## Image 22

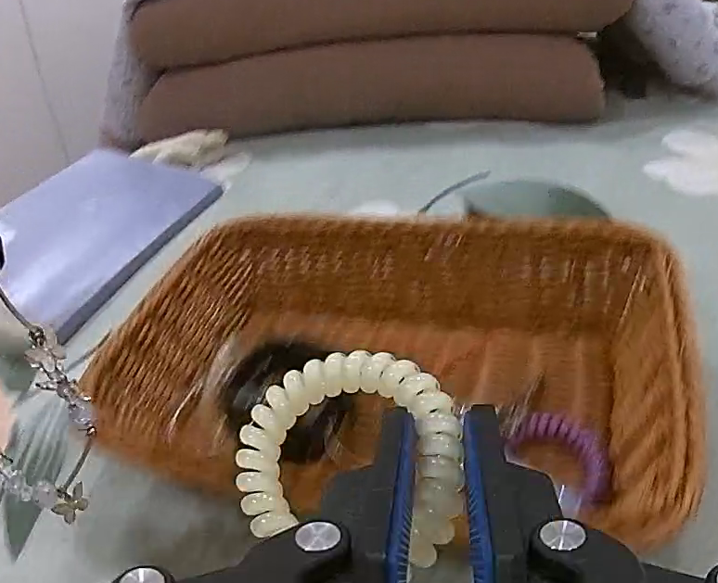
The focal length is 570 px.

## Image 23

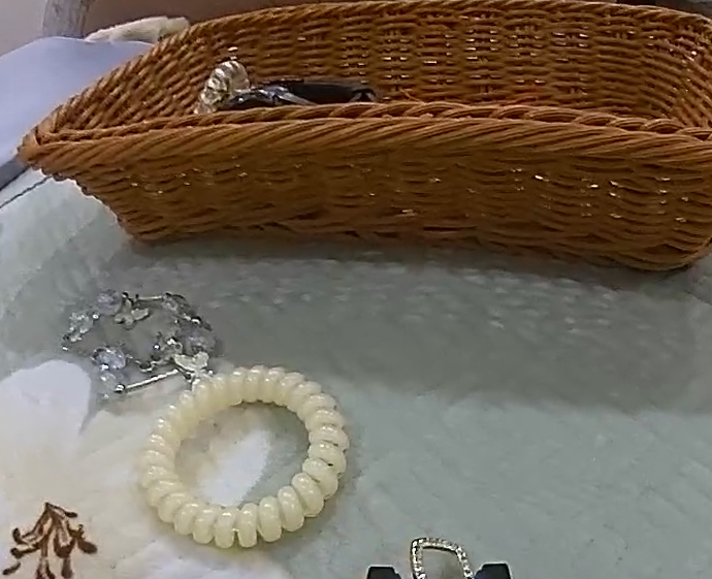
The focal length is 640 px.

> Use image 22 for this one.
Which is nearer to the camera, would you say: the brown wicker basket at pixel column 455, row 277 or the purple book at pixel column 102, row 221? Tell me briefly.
The brown wicker basket, I think.
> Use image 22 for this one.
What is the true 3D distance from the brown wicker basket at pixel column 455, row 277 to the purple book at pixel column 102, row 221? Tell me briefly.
Just about 14.1 inches.
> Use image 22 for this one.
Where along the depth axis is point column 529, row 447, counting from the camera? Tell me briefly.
Depth: 9.8 inches.
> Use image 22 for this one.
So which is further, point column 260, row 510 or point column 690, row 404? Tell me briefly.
Point column 690, row 404.
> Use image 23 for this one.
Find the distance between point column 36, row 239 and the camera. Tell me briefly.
It's 11.7 inches away.
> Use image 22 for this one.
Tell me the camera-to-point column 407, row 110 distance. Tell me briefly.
25.7 inches or so.
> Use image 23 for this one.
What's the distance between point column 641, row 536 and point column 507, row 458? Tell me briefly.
Estimated: 1.5 inches.
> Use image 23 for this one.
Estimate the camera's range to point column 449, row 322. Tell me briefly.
It's about 7.6 inches away.
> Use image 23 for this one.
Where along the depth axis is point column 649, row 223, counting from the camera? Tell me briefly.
It's about 7.3 inches away.
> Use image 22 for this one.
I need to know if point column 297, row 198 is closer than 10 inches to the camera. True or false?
false
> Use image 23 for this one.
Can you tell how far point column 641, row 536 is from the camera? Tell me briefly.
The depth is 4.9 inches.
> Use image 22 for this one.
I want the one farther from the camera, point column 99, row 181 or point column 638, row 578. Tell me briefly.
Point column 99, row 181, I'd say.
